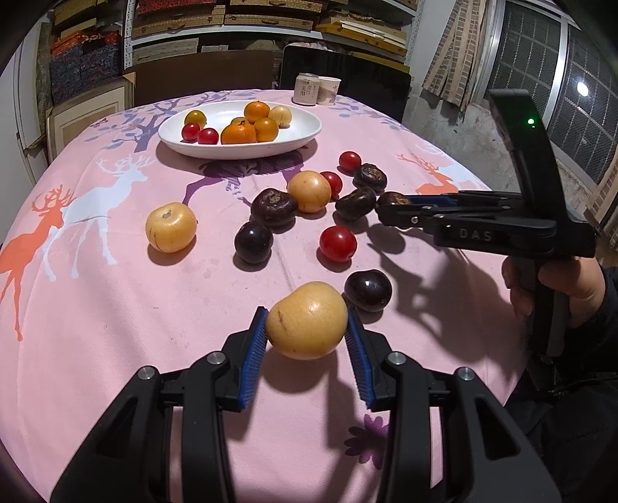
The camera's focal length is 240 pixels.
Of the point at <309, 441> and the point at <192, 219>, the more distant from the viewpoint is the point at <192, 219>.
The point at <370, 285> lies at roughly fifteen centimetres from the camera.
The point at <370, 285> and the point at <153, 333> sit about fifteen centimetres from each other.
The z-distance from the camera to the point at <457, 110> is one hundred sixteen centimetres.
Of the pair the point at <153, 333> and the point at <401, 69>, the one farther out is the point at <401, 69>.
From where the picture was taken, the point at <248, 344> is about eight centimetres away.
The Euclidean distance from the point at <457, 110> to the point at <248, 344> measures one hundred eighty-three centimetres.
